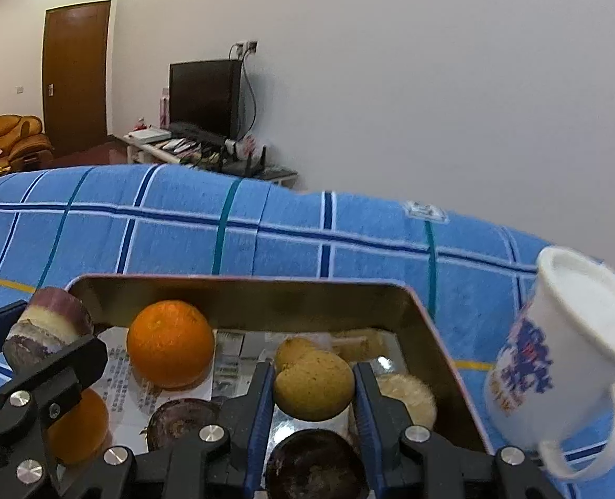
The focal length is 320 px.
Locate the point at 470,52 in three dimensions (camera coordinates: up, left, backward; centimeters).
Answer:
(67.5, -52.9, -82.5)

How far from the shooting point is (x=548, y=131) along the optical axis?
2.424ft

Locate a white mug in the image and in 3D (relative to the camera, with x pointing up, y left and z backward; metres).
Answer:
(584, 347), at (-0.038, -0.121, -0.096)

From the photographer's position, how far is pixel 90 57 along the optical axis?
288.5 cm

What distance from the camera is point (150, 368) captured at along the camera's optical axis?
0.14 metres

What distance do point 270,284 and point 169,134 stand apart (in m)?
2.16

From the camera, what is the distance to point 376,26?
1.01m

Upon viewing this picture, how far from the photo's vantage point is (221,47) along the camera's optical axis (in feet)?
5.39

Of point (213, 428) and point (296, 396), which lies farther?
point (296, 396)

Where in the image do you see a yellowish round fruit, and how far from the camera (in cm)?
(313, 384), 9.9 cm

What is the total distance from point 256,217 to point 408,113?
1.05 meters

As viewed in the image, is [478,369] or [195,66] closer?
[478,369]

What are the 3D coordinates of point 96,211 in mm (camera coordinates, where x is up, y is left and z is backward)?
(38, 179, -232)

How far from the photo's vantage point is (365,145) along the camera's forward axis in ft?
4.06

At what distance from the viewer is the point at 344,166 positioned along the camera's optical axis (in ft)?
4.41

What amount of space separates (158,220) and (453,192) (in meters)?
1.04

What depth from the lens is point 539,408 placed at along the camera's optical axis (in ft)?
0.39

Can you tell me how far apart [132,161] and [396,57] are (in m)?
2.04

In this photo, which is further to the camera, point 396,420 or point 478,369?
point 478,369
